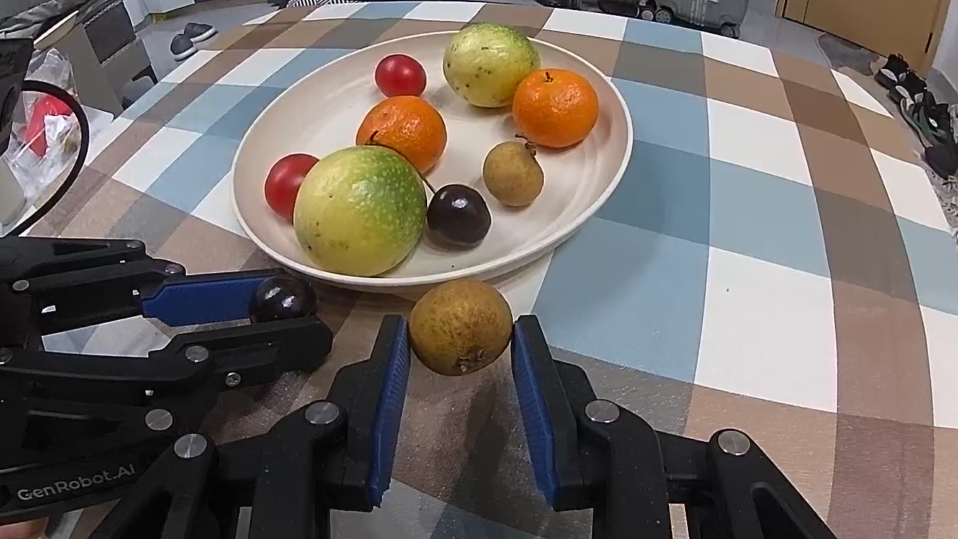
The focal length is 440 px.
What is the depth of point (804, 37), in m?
1.281
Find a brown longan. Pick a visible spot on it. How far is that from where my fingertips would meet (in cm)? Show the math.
Where the fingertips would meet: at (463, 344), depth ≈ 12.9 cm
Brown longan: at (461, 327), depth ≈ 11.2 cm
Ahead = object depth − fingertip depth = 11.2 − 12.9 = -1.7 cm
Right of the fingertips ≈ -0.1 cm
Down from the fingertips ≈ -0.9 cm
Straight-line distance = √(ahead² + right² + down²) = √((-1.7)² + (-0.1)² + (-0.9)²) = 1.9 cm
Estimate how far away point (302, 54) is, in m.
0.349
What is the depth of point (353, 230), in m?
0.144
